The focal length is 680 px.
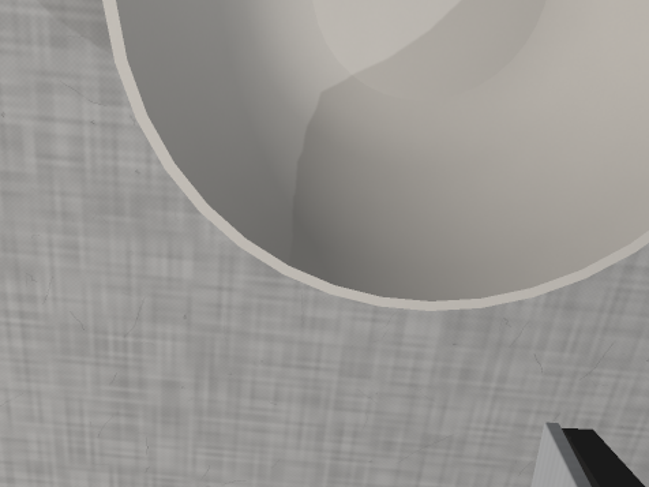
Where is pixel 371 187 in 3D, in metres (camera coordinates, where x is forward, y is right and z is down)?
(0.201, 0.014, -0.017)

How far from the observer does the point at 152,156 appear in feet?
0.707

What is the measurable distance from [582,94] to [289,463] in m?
0.175

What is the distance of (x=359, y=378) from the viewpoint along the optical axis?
25.4 cm

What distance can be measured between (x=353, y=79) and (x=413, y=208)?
0.042 metres

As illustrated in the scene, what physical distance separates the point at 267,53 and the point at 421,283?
0.078m

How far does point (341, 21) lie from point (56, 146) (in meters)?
0.099

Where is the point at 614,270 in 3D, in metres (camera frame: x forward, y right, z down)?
(0.235, 0.099, 0.009)

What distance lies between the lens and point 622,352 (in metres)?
0.249

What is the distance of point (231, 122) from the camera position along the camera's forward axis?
184 mm

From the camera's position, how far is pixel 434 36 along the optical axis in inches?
7.73

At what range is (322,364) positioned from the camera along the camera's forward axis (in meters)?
0.251

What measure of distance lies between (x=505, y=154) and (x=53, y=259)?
15.4 centimetres

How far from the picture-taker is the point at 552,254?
0.606ft

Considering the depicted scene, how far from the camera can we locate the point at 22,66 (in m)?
0.203

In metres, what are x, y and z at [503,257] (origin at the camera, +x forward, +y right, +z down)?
(0.189, 0.050, 0.004)

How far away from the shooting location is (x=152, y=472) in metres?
0.274
